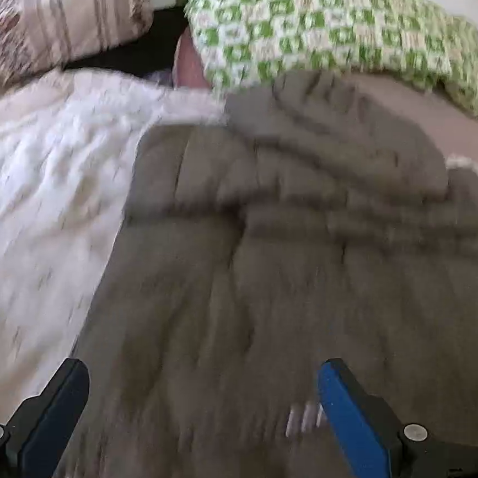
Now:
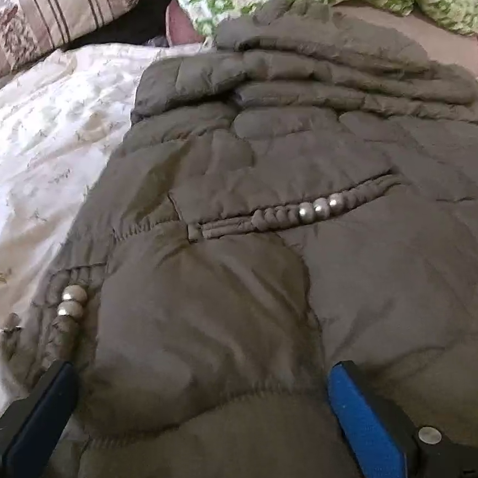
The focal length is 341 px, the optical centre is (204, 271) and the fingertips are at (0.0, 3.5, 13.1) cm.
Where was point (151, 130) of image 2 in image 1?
[144, 262]
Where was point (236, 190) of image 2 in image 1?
[228, 393]
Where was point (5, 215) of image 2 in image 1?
out of view
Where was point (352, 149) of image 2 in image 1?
[350, 329]
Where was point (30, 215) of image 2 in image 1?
[11, 336]
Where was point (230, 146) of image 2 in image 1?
[228, 314]
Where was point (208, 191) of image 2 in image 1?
[200, 391]
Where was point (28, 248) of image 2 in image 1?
[11, 397]
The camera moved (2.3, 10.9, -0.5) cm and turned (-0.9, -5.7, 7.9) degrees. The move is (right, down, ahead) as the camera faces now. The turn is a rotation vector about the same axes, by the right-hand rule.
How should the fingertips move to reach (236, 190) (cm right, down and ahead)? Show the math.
Same point in image 1: (228, 393)
Lens distortion: small
Without the rotation = (228, 393) rotated by (0.9, 5.7, -7.9) degrees = (279, 382)
Disparity in y = 382 − 190 = 192 px
Pixels from centre = 382 − 271 = 111 px
Depth = (focal length × move down − pixels from centre × move ahead) ÷ disparity = (341 × 10.9 − 111 × (-0.5)) ÷ 192 = (3716.9 − (-55.5)) ÷ 192 = 3772.4 ÷ 192 = 19.6 cm
Right of the camera = (x − centre x) × depth ÷ focal length = (236 − 204) × 19.6 ÷ 341 = 1.8 cm
Down from the camera = (y − centre y) × depth ÷ focal length = (190 − 271) × 19.6 ÷ 341 = -4.7 cm
Offset = (right, down, depth) − fingertips = (1.8, -4.7, 19.6) − (0.0, 3.5, 13.1) = (1.8, -8.2, 6.5) cm
Between the fingers? no
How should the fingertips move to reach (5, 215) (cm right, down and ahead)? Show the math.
Same point in image 1: out of view, so can't triangulate
Estimated depth ≈ 23.9 cm
Right of the camera ≈ -16.2 cm
Down from the camera ≈ -4.5 cm
Offset = (right, down, depth) − fingertips = (-16.2, -4.5, 23.9) − (0.0, 3.5, 13.1) = (-16.2, -8.0, 10.8) cm
Between the fingers? no
